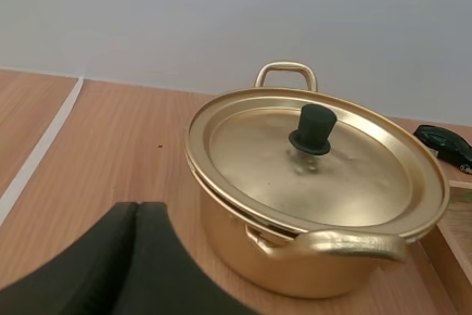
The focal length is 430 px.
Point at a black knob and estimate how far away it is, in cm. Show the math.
Position in the image: (316, 123)
Edges: (305, 152), (326, 108)
Size in the image = √((326 − 305)² + (152 − 108)²) = 49 px
Actual size ≈ 3.2 cm
Depth = focal length × actual size ÷ size in the image = 430 × 3.2 ÷ 49 = 28.1 cm
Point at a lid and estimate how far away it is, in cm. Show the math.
Position in the image: (302, 161)
Edges: (211, 100), (420, 235)
Size in the image = √((420 − 211)² + (235 − 100)²) = 249 px
Actual size ≈ 16.9 cm
Depth = focal length × actual size ÷ size in the image = 430 × 16.9 ÷ 249 = 29.2 cm
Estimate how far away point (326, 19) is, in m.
0.450
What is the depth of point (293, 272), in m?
0.244
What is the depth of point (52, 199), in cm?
32.8
